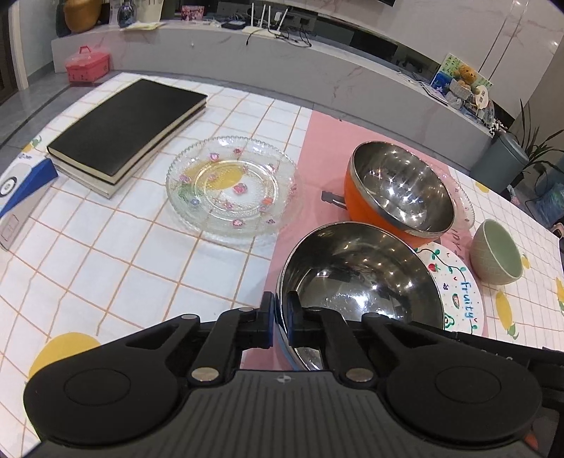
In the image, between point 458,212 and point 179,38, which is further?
point 179,38

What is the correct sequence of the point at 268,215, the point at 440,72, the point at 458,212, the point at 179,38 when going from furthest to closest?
the point at 440,72 > the point at 179,38 > the point at 458,212 > the point at 268,215

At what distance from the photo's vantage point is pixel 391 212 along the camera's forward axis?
0.893 ft

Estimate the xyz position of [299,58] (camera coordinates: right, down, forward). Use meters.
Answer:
(0.083, -0.869, 1.087)

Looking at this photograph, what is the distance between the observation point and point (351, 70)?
42.85 inches

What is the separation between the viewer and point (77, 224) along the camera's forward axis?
0.203 m

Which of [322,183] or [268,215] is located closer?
[268,215]

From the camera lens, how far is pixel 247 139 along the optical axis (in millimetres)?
305

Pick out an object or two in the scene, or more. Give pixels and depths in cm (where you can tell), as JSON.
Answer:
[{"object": "tabletop", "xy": [116, 254], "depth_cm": 20.0}, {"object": "glass plate", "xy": [232, 190]}, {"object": "blue-sided steel bowl", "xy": [356, 275], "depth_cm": 20.0}]

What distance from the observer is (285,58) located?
109.3 centimetres

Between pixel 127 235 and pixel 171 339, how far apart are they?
0.582ft

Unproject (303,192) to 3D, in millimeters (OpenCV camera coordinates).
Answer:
(23, -48, 293)

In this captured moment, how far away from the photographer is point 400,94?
3.704ft

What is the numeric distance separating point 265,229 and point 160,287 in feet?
0.368

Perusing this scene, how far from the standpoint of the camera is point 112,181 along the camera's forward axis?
8.75 inches

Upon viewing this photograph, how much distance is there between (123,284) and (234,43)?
132.8cm

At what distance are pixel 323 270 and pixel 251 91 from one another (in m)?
1.288

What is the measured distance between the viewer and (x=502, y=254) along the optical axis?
0.286 m
